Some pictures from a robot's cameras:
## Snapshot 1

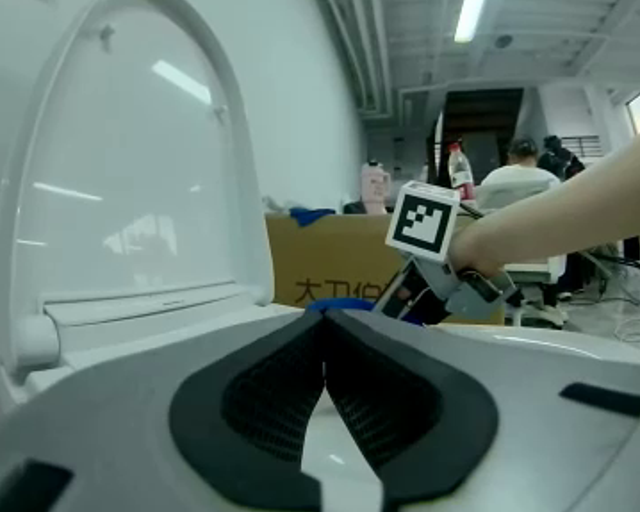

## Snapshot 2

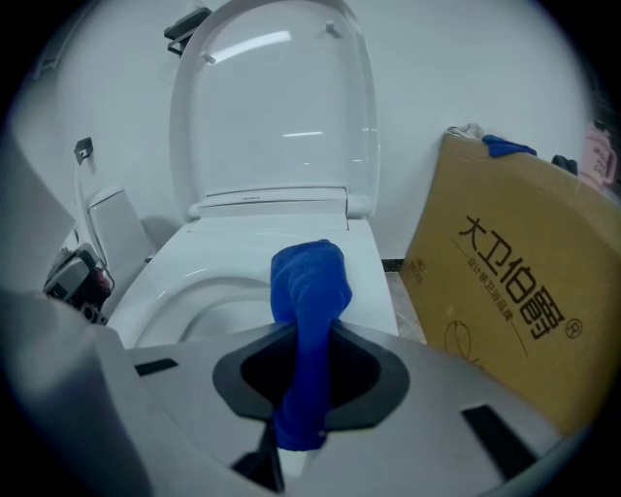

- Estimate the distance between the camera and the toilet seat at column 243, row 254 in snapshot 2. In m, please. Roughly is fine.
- around 0.2 m
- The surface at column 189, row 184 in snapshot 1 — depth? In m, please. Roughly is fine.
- around 0.4 m
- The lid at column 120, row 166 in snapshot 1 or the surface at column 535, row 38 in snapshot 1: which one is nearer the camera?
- the lid at column 120, row 166 in snapshot 1
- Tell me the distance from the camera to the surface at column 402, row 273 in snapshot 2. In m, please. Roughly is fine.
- around 0.7 m
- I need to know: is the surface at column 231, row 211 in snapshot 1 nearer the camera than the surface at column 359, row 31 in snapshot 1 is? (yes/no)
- yes
